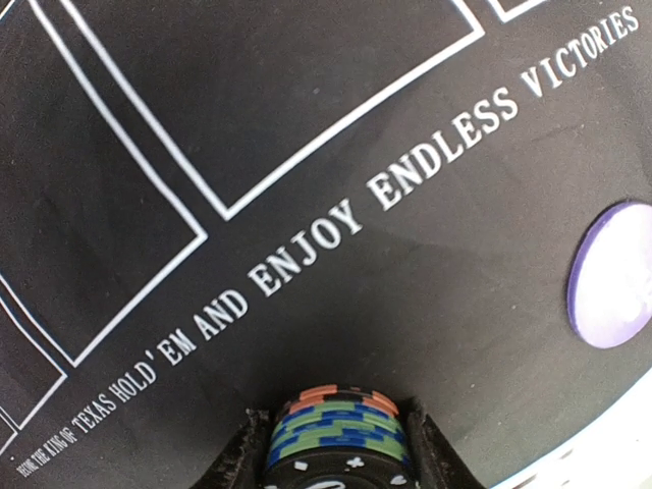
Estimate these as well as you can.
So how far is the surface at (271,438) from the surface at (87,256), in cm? 7.1 centimeters
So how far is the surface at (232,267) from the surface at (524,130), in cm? 7.6 centimeters
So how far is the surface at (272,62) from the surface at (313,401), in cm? 8.2 centimeters
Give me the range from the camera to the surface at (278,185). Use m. 0.072 meters
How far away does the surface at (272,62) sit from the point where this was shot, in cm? 6.4 centimeters
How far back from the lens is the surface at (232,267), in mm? 78 millimeters
